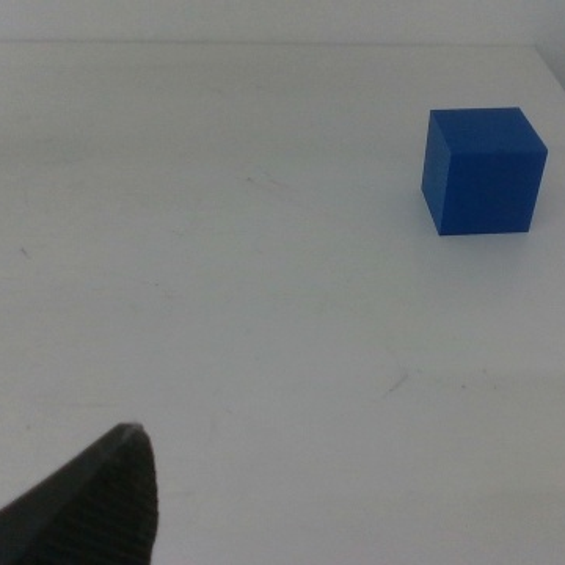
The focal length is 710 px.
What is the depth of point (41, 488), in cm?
9.2
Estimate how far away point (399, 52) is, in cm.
59.5
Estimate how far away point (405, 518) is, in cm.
25.0
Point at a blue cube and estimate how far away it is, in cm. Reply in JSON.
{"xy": [485, 170], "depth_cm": 35.9}
